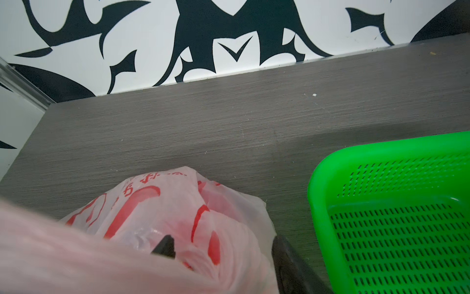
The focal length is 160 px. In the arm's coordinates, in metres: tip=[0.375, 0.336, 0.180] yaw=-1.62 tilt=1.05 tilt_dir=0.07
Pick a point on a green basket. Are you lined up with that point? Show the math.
Green basket: pixel (389, 192)
Where the gripper would land if lowered straight down: (251, 254)
Gap right in the picture ≈ 0.194 m
Gap up in the picture ≈ 0.069 m
Picture right, in the arm's axes = (cos(yaw), sin(yaw)) = (cos(-1.62), sin(-1.62)) = (-0.049, -0.999)
Picture up, in the arm's axes = (-sin(yaw), cos(yaw)) = (0.999, -0.049)
Move = gap right × picture right + gap up × picture up = 0.194 × (-0.049, -0.999) + 0.069 × (0.999, -0.049) = (0.059, -0.197) m
Target = tip + move = (0.375, 0.336) + (0.059, -0.197) = (0.434, 0.139) m
Distance to move = √(0.059² + (-0.197)²) = 0.206 m
Lined up (within 0.02 m)? 0.206 ≥ 0.02, so no
